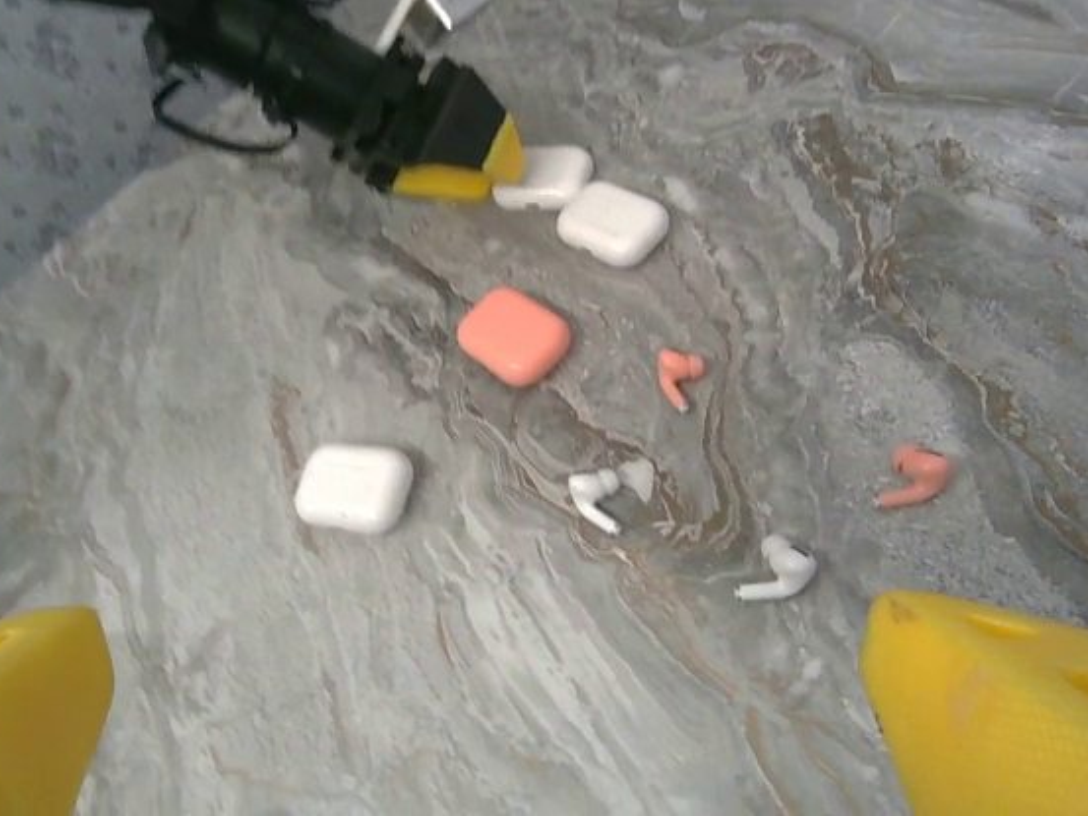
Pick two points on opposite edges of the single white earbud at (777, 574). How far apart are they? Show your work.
Physical span ≈ 2.6 cm
Opposite edges: (763, 600), (796, 544)
Span in the image = √((796 − 763)² + (600 − 544)²) = 65 px
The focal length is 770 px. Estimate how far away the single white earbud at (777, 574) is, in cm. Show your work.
Distance = focal length × physical span / span in the image = 770 × 2.6 / 65 = 30.8 cm
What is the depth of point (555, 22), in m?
0.589
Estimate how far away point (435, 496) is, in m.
0.382
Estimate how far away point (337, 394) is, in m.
0.443
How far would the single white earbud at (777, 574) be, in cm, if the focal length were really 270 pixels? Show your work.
Distance = focal length × physical span / span in the image = 270 × 2.6 / 65 = 10.8 cm
